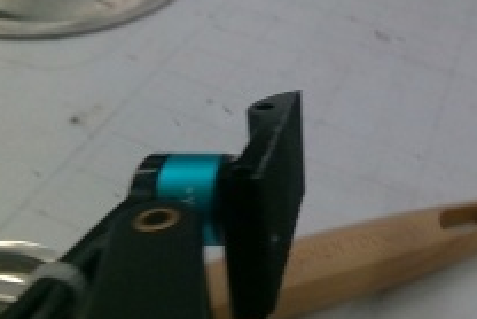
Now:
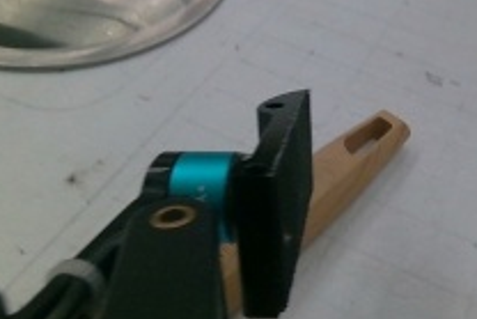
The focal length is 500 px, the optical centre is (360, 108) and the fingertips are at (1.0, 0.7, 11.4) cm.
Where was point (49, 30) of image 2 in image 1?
[42, 5]
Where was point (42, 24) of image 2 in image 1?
[35, 0]
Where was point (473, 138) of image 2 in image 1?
[416, 80]
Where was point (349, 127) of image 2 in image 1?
[310, 75]
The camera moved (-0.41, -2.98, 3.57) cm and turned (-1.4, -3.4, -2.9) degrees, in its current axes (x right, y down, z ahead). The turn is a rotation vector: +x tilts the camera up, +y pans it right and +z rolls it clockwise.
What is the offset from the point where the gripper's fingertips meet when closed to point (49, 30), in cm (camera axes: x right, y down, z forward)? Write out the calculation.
Match in image 1: (42, 5)
Lens distortion: small
Without the rotation = (42, 5) rotated by (1.4, 3.4, 2.9) degrees = (86, -19)
Disparity in y = -19 - 30 = -49 px
Pixels from centre = -19 - 108 = -127 px
Depth = (focal length * move down - pixels from centre * move ahead) / disparity = (500 * (-2.98) - (-127) * 3.57) / (-49) = (-1490 - (-453.39)) / (-49) = -1036.61 / (-49) = 21.2 cm
Right of the camera = (x - centre x) * depth / focal length = (49 - 360) * 21.2 / 500 = -13.2 cm
Down from the camera = (y - centre y) * depth / focal length = (30 - 108) * 21.2 / 500 = -3.3 cm
From the fingertips = (right, down, depth) - fingertips = (-13.2, -3.3, 21.2) - (1.0, 0.7, 11.4) = (-14.2, -4.0, 9.8) cm
Between the fingers? no
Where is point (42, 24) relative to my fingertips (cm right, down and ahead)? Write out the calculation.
Match in image 1: (35, 0)
Lens distortion: small
Without the rotation = (35, 0) rotated by (1.4, 3.4, 2.9) degrees = (80, -24)
Disparity in y = -24 - 24 = -48 px
Pixels from centre = -24 - 108 = -132 px
Depth = (focal length * move down - pixels from centre * move ahead) / disparity = (500 * (-2.98) - (-132) * 3.57) / (-48) = (-1490 - (-471.24)) / (-48) = -1018.76 / (-48) = 21.2 cm
Right of the camera = (x - centre x) * depth / focal length = (42 - 360) * 21.2 / 500 = -13.5 cm
Down from the camera = (y - centre y) * depth / focal length = (24 - 108) * 21.2 / 500 = -3.6 cm
From the fingertips = (right, down, depth) - fingertips = (-13.5, -3.6, 21.2) - (1.0, 0.7, 11.4) = (-14.5, -4.3, 9.8) cm
Between the fingers? no
